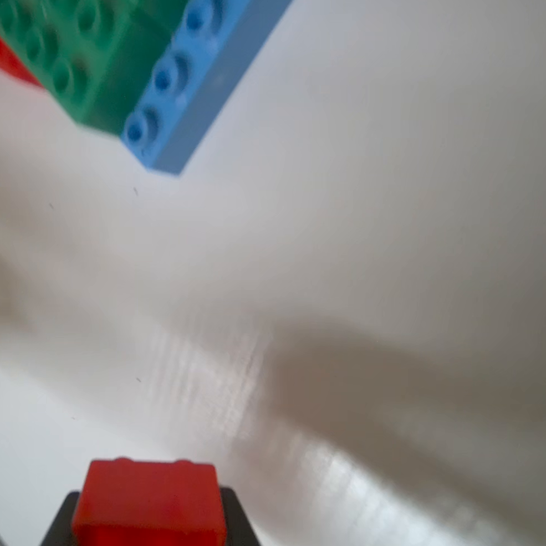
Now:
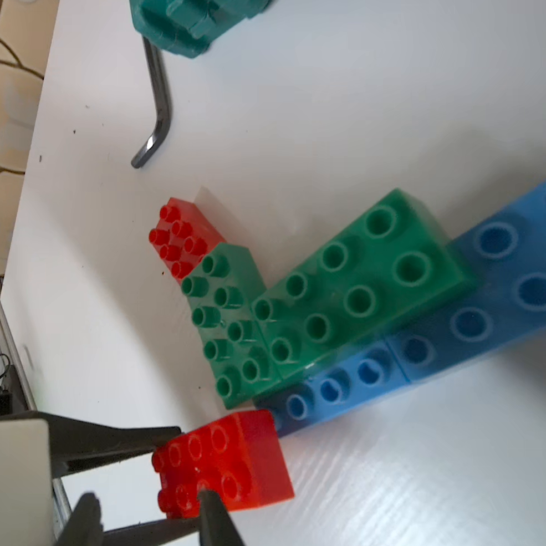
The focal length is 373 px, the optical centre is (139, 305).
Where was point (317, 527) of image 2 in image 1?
[204, 239]
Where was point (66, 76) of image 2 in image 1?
out of view
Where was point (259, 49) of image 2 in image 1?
out of view
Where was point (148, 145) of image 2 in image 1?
out of view
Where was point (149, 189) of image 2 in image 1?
out of view
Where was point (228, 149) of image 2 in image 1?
out of view
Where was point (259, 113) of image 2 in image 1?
out of view
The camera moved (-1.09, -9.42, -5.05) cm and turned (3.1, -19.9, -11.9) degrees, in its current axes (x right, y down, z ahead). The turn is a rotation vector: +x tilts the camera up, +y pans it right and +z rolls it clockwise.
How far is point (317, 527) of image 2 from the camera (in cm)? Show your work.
Match in image 1: (204, 239)
Lens distortion: small, but non-square pixels can throw off triangulation
Estimated depth ≈ 16.1 cm
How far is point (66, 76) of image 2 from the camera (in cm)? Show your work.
Match in image 1: out of view, so can't triangulate
Estimated depth ≈ 40.1 cm
